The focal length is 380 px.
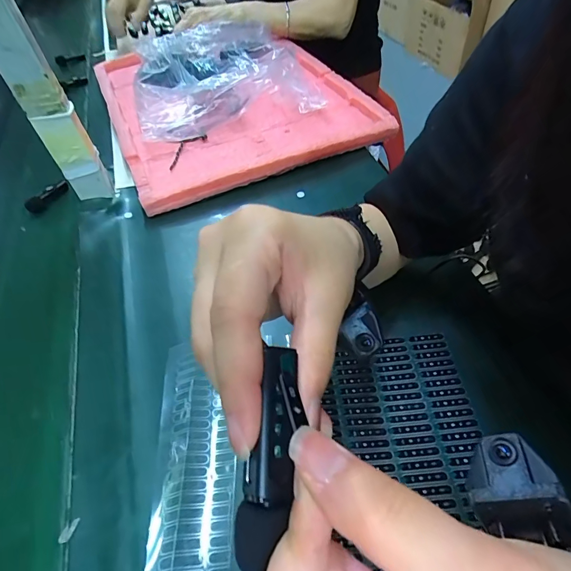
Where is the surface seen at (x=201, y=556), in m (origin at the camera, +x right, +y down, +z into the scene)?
(-0.055, 0.178, 0.251)

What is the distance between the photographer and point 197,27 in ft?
2.188

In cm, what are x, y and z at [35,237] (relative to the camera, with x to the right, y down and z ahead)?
(-33.8, -6.5, 51.9)

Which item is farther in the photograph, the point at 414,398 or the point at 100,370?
the point at 100,370

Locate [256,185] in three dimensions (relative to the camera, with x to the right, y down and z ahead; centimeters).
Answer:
(-4.0, -13.7, 52.5)

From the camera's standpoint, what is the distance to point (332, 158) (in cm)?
55.4

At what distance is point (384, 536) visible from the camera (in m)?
0.081

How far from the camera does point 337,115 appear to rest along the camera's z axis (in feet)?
1.984

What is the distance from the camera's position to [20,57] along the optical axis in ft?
1.258

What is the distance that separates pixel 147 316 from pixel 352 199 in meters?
0.315

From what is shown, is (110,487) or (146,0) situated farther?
(146,0)

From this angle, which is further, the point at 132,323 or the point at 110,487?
the point at 132,323

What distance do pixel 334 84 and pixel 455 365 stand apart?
52.1 centimetres

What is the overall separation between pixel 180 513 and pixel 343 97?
619 millimetres

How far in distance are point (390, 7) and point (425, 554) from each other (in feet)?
9.245

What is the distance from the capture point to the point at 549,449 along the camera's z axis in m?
0.292

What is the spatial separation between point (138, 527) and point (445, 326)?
302 millimetres

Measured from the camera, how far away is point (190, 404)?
1.041ft

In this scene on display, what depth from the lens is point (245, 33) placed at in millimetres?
702

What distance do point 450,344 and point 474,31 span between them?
2123 millimetres

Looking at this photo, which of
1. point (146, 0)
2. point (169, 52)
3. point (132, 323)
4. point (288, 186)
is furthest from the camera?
point (146, 0)

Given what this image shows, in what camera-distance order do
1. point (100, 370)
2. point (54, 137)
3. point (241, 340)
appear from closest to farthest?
1. point (241, 340)
2. point (100, 370)
3. point (54, 137)

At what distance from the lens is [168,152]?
565 millimetres
